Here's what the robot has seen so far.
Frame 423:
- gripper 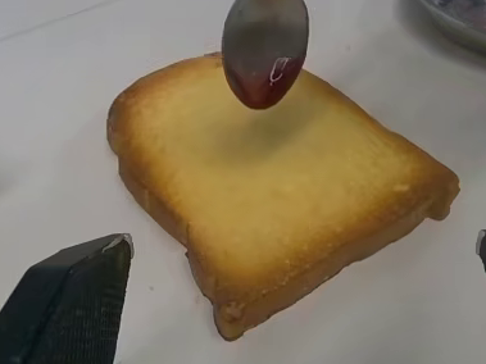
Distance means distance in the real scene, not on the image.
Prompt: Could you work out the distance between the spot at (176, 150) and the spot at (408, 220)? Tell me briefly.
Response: Around 9.5 cm, point to point.

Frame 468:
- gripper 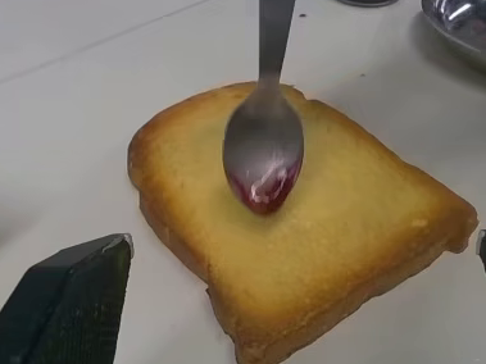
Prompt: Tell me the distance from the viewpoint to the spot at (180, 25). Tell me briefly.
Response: That's 35.3 cm.

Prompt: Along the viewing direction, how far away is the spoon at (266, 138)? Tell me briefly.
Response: Depth: 17.1 cm.

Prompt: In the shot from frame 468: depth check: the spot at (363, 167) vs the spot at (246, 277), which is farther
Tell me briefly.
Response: The spot at (363, 167) is more distant.

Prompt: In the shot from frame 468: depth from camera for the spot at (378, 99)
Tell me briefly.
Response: The camera is 28.6 cm from the spot at (378, 99).

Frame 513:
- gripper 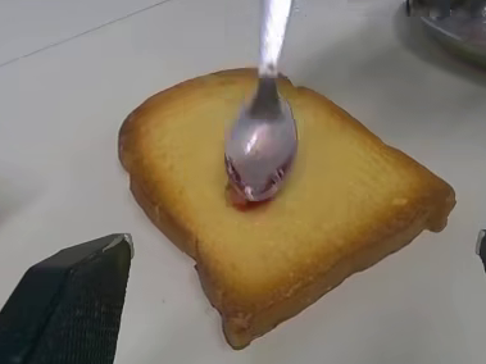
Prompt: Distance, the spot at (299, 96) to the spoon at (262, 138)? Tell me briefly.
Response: Around 7.5 cm, point to point.

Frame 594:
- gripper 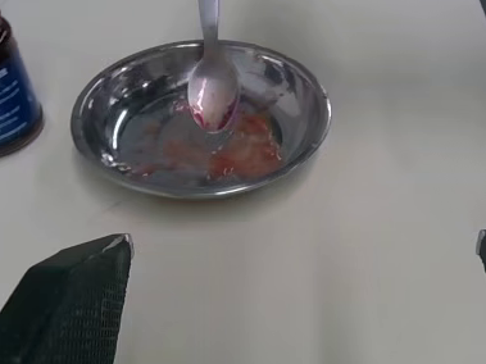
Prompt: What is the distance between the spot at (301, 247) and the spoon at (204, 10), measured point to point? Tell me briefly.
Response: roughly 12.5 cm

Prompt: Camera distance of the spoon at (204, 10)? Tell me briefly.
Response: Depth: 25.5 cm.

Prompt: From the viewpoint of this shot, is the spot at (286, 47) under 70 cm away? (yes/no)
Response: Yes

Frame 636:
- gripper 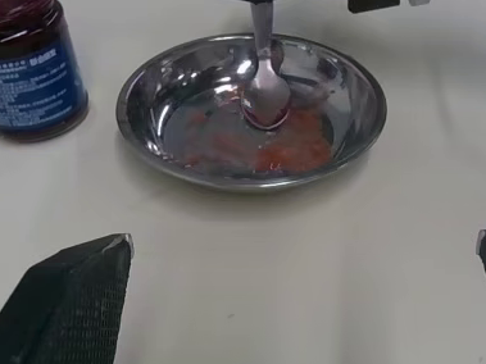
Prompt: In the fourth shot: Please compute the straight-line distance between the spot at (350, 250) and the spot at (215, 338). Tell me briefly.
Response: Around 7.6 cm.

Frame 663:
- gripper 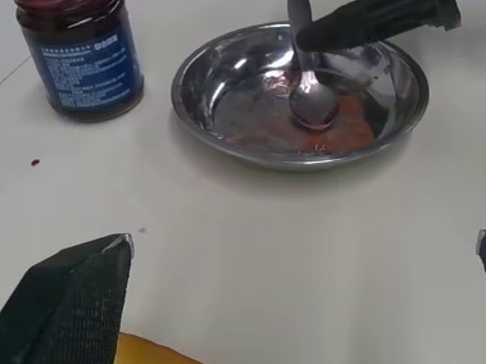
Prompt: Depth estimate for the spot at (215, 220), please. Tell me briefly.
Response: 23.9 cm.

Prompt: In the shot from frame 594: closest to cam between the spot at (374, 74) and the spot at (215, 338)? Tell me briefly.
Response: The closer one is the spot at (215, 338).

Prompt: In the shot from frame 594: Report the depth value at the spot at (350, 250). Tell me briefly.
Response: I'd estimate 23.4 cm.

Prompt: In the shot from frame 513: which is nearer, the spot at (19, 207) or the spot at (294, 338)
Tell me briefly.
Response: It's the spot at (294, 338).

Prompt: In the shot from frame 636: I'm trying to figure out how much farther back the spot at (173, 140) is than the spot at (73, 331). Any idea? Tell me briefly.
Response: It's 20.3 cm deeper.

